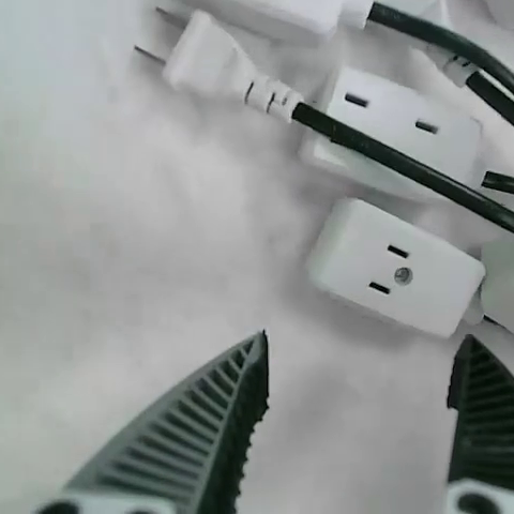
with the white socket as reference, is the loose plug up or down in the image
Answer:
Up.
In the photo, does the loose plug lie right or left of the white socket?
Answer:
Left.
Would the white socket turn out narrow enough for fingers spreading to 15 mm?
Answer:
Nope.
